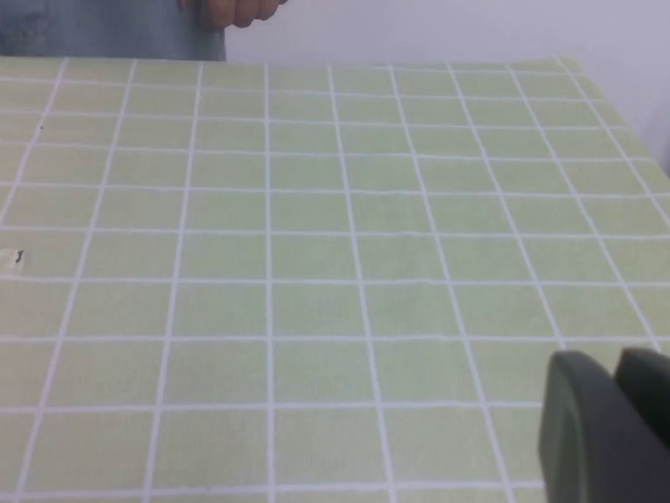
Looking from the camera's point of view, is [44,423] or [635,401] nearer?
[635,401]

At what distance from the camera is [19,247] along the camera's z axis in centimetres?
46.0

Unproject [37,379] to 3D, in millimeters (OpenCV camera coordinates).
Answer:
(-156, 67, 377)

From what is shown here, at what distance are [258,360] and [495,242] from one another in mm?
204

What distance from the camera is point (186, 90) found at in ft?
2.165

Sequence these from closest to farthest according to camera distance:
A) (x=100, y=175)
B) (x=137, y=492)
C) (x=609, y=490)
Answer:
(x=609, y=490) < (x=137, y=492) < (x=100, y=175)

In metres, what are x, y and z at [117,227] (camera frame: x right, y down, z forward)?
(-0.146, -0.016, 0.486)

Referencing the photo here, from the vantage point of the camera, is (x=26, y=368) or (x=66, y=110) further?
(x=66, y=110)

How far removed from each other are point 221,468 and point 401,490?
8.7 centimetres

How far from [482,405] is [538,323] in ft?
0.272

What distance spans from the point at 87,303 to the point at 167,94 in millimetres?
283

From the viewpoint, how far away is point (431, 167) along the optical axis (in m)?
0.590

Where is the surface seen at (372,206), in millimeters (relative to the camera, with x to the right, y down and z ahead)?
(28, -34, 535)

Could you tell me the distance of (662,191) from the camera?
59.3 cm

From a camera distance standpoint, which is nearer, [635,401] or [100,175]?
[635,401]

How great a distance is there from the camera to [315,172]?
1.862ft

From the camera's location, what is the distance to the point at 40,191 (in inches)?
20.15

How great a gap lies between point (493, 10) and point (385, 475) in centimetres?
66.5

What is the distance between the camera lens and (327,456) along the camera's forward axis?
35.4 centimetres

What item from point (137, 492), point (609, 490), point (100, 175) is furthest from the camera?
point (100, 175)

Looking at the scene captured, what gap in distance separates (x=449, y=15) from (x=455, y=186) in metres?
0.369

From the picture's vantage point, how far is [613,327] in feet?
1.478

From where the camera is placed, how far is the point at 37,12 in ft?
2.171
